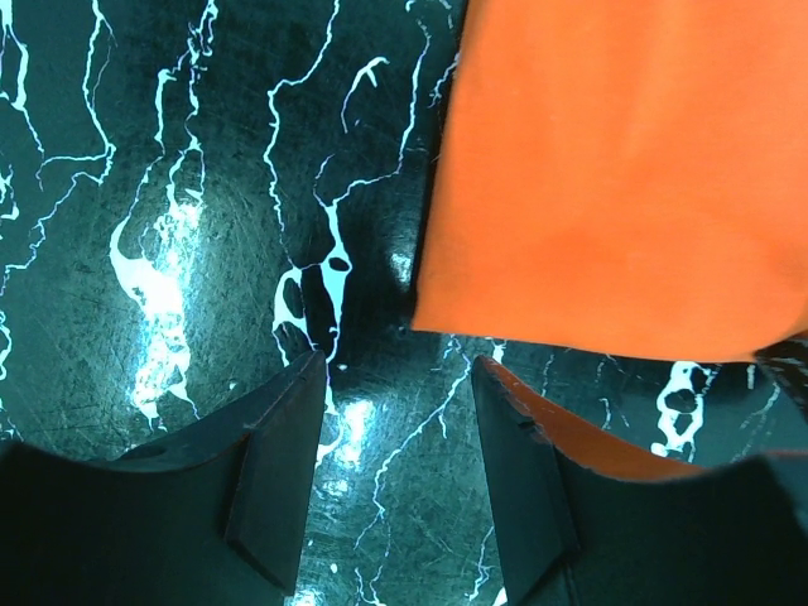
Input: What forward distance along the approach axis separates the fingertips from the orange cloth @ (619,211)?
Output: 5.7 centimetres.
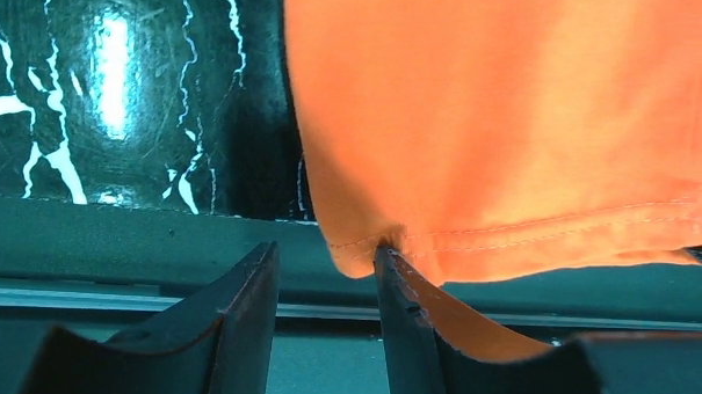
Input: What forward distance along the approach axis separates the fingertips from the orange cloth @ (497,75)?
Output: 3.8 centimetres.
